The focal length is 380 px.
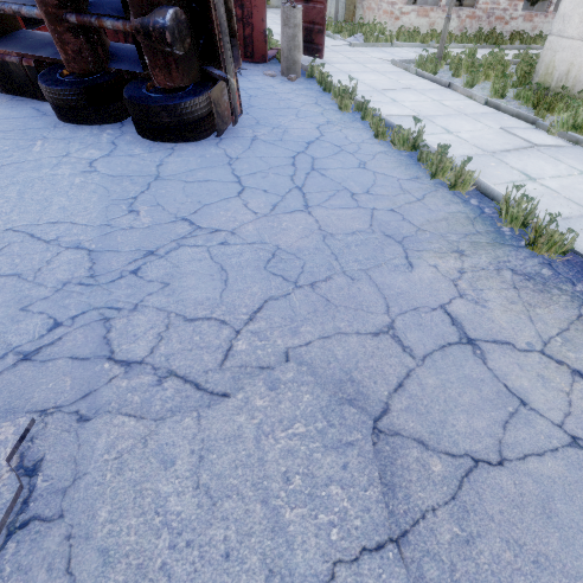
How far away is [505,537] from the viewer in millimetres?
1821

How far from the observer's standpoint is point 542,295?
3.21 metres

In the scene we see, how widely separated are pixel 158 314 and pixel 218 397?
0.93 metres

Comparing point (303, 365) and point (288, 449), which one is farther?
point (303, 365)

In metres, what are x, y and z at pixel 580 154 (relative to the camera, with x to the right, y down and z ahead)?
(4.83, -2.29, 5.94)

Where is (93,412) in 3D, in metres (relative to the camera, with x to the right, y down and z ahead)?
(-1.17, 0.72, 2.37)

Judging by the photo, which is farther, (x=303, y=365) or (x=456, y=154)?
(x=456, y=154)

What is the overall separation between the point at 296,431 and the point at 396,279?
5.80 feet

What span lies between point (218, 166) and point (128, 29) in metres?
2.16

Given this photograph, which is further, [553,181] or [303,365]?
[553,181]

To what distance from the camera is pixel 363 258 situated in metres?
3.60

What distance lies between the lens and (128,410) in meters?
2.38

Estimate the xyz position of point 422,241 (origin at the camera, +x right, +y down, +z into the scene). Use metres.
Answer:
(1.38, -0.53, 3.85)

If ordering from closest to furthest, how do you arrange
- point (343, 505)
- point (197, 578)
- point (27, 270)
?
point (197, 578) → point (343, 505) → point (27, 270)

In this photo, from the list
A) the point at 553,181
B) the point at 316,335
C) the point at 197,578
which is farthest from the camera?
the point at 553,181

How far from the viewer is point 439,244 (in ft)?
12.5

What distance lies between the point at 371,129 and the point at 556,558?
6.33 metres

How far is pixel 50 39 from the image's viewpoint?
691cm

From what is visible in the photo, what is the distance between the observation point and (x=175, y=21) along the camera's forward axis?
16.1ft

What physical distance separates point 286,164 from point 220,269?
97.6 inches

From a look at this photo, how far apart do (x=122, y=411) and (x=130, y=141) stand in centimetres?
464

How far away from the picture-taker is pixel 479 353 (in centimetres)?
271

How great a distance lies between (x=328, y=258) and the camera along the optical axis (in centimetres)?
359
